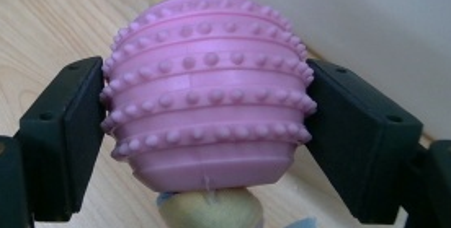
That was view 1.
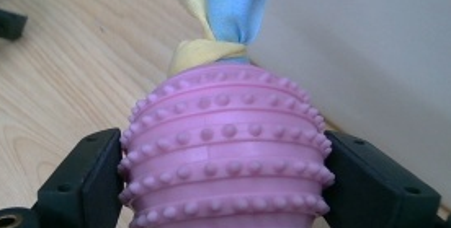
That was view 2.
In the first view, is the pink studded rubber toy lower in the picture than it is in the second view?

No

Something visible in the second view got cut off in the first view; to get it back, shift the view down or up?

Up

